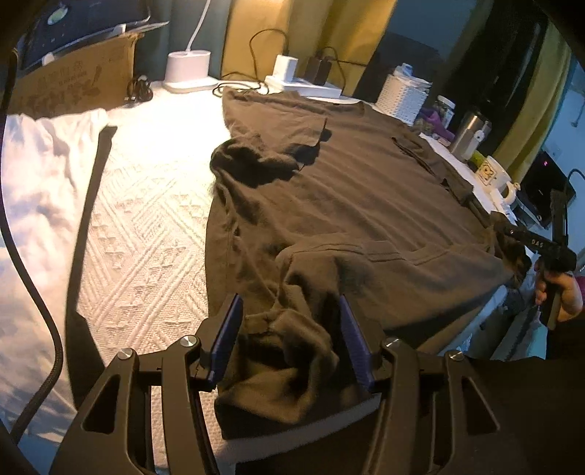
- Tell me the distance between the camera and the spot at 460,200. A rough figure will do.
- Depth: 0.31 m.
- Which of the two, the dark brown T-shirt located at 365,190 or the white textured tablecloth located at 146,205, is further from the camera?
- Farther: the dark brown T-shirt
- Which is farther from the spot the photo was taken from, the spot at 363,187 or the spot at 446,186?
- The spot at 446,186, I'd say.
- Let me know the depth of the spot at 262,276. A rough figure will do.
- Estimated at 0.14 m.
